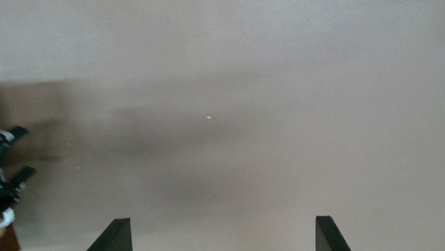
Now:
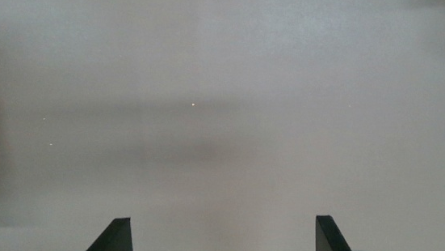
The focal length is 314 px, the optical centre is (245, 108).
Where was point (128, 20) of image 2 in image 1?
[136, 42]
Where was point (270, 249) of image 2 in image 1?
[298, 248]
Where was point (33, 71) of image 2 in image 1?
[52, 101]
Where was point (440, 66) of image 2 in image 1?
out of view
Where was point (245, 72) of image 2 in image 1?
[257, 80]
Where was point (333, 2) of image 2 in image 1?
[339, 1]
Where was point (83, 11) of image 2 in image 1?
[92, 38]
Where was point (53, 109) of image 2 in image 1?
[76, 135]
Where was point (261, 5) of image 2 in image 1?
[266, 12]
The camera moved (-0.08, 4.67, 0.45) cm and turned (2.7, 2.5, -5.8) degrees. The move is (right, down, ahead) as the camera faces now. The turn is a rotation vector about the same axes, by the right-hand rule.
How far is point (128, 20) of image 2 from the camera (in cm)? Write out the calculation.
In image 1: (136, 42)
Lens distortion: small
With the camera's turn undone = (136, 42) rotated by (-2.7, -2.5, 5.8) degrees = (128, 45)
Shift in y = 45 - 20 = 25 px
Pixels from centre = 45 - 108 = -63 px
Depth = (focal length * move down - pixels from centre * move ahead) / shift = (314 * 4.67 - (-63) * 0.45) / 25 = (1466.38 - (-28.35)) / 25 = 1494.73 / 25 = 59.8 cm
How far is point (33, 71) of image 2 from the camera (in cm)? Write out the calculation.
In image 1: (52, 101)
Lens distortion: small
With the camera's turn undone = (52, 101) rotated by (-2.7, -2.5, 5.8) degrees = (34, 95)
Shift in y = 95 - 71 = 24 px
Pixels from centre = 95 - 108 = -13 px
Depth = (focal length * move down - pixels from centre * move ahead) / shift = (314 * 4.67 - (-13) * 0.45) / 24 = (1466.38 - (-5.85)) / 24 = 1472.23 / 24 = 61.3 cm
